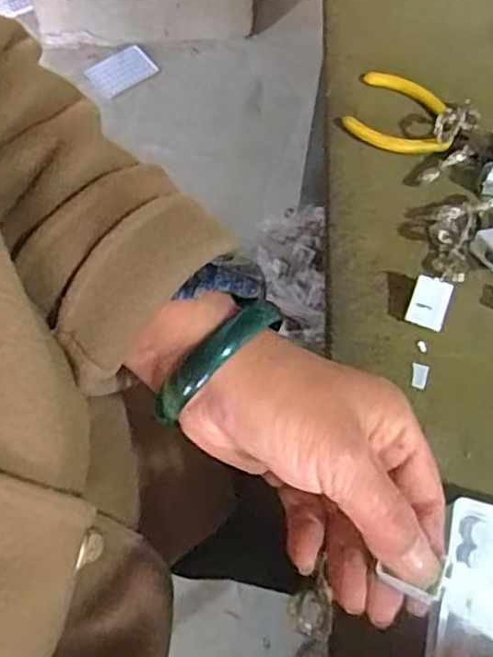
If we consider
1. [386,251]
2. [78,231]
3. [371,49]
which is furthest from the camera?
[371,49]

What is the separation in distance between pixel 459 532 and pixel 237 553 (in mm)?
251

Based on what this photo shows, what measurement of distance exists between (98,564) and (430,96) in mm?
344

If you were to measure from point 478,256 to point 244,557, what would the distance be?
29.3 cm

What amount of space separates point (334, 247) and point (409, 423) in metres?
0.142

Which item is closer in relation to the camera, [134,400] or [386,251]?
[386,251]

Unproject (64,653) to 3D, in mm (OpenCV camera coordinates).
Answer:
(-92, 159, 351)

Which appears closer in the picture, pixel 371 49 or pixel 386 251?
pixel 386 251

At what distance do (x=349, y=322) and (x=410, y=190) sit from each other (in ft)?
0.325

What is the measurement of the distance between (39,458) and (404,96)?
13.20 inches

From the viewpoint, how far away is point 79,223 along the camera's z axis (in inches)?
10.67

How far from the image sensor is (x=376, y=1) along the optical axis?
0.462 meters

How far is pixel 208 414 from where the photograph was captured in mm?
276

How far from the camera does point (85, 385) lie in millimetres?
288

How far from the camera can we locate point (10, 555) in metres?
0.222

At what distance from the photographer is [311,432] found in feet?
0.847

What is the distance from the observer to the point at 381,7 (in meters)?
0.460

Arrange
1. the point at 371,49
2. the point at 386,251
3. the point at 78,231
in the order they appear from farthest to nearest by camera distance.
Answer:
the point at 371,49
the point at 386,251
the point at 78,231

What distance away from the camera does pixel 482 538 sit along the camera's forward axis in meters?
0.320

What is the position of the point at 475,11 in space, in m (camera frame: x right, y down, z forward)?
(0.164, -0.228, 0.458)

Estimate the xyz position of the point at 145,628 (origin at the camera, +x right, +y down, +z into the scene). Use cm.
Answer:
(-5.6, 15.8, 37.8)

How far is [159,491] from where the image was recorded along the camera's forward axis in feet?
1.556
